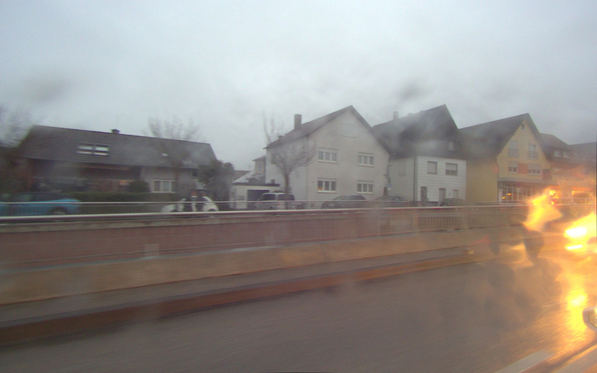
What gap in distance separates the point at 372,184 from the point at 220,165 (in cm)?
1576

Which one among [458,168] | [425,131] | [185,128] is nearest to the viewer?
[185,128]

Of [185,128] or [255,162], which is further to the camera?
[255,162]

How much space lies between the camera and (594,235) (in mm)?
7007

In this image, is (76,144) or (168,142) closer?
(168,142)

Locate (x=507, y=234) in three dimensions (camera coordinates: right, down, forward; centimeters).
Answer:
(629, 132, 929)

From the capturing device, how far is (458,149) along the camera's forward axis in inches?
1558

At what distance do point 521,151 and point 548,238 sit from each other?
4107 cm

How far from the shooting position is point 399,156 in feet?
128

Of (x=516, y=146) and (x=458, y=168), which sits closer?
(x=458, y=168)

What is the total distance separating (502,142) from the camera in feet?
135

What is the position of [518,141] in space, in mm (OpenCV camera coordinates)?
(30329, -6251, 42606)

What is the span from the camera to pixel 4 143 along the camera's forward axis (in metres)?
11.0

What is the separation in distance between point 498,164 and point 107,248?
4511 cm

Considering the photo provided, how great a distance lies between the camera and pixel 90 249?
11.1m

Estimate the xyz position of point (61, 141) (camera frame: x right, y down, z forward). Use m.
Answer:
(-22.68, -4.33, 29.04)

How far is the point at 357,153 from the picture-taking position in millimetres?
31595

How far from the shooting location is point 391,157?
40363mm

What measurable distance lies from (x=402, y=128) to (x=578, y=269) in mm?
36000

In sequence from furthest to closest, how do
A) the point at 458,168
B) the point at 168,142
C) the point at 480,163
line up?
the point at 480,163 → the point at 458,168 → the point at 168,142

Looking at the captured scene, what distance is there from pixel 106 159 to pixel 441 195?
37.6m

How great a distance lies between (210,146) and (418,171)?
83.5 ft

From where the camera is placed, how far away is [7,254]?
1000cm
